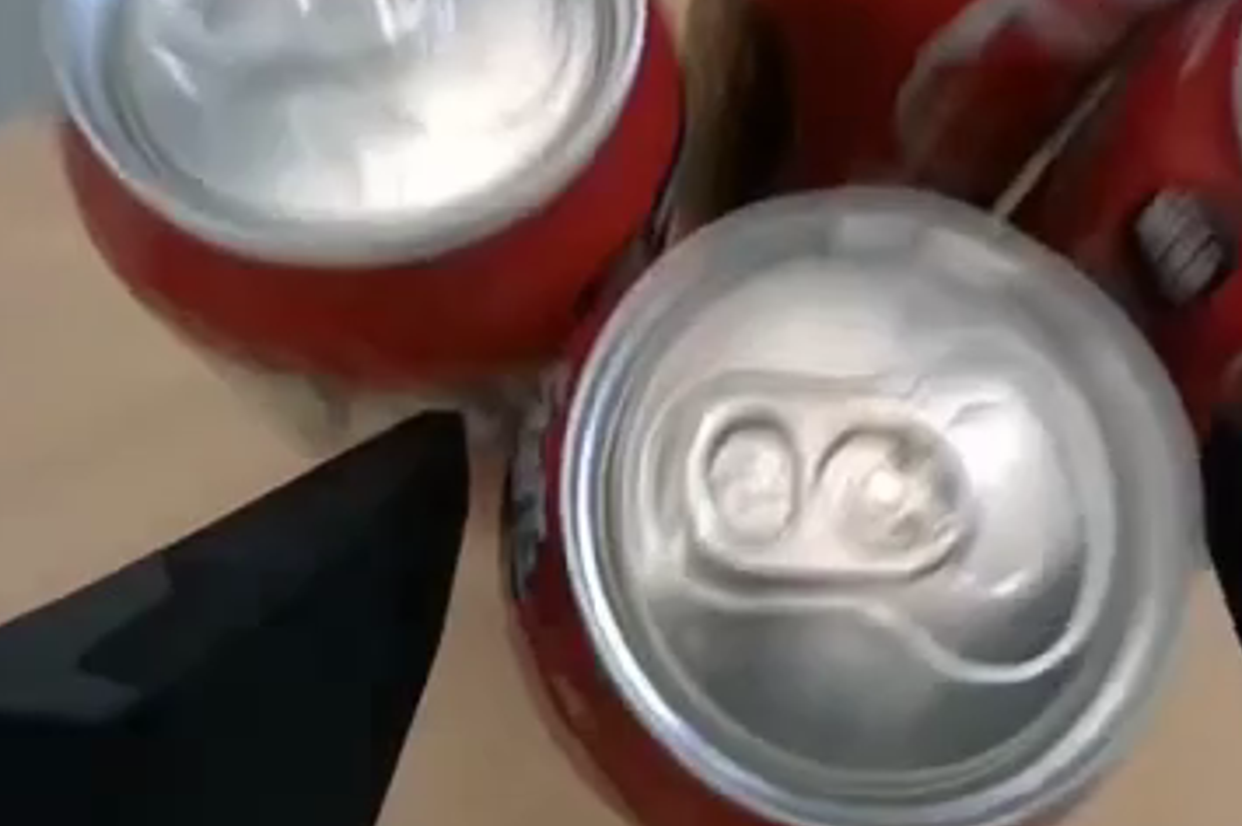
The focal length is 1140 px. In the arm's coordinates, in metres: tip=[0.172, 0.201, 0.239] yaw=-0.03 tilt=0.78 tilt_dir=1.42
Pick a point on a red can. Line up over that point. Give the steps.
Red can: pixel (855, 509)
Going straight down, the gripper lands at: (821, 457)
Offset right in the image ~ -0.001 m
Offset up in the image ~ -0.008 m
Image right, in the arm's axes = (cos(yaw), sin(yaw)) = (cos(-0.03), sin(-0.03)) = (1.000, -0.030)
Image up, in the arm's axes = (-sin(yaw), cos(yaw)) = (0.030, 1.000)
Move = offset right * image right + offset up * image up = -0.001 * (1.000, -0.030) + (-0.008) * (0.030, 1.000) = (-0.001, -0.008) m
New position = tip + move = (0.172, 0.201) + (-0.001, -0.008) = (0.171, 0.193) m
Length of the move = sqrt((-0.001)**2 + (-0.008)**2) = 0.008 m
Lined up before moving (within 0.02 m)? 0.008 < 0.02, so yes
